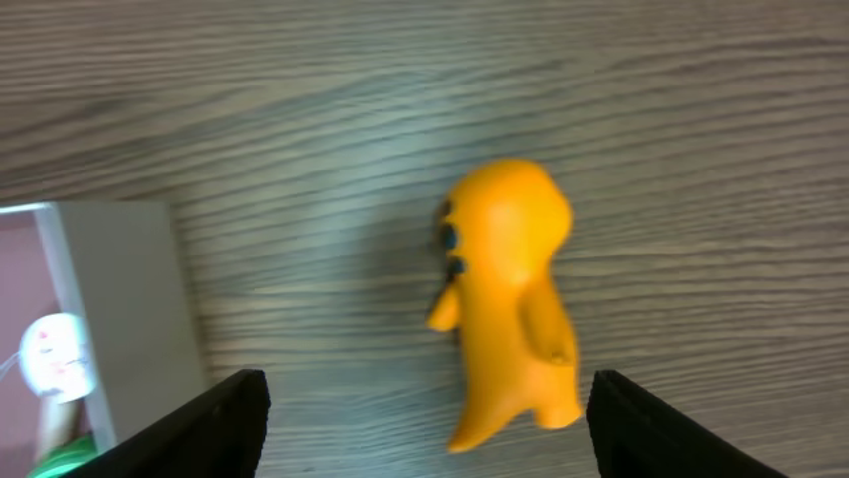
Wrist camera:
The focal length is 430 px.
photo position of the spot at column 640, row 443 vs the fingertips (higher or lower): Lower.
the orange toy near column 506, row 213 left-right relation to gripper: Right.
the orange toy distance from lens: 205 mm.
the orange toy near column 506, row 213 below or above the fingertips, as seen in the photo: Above.
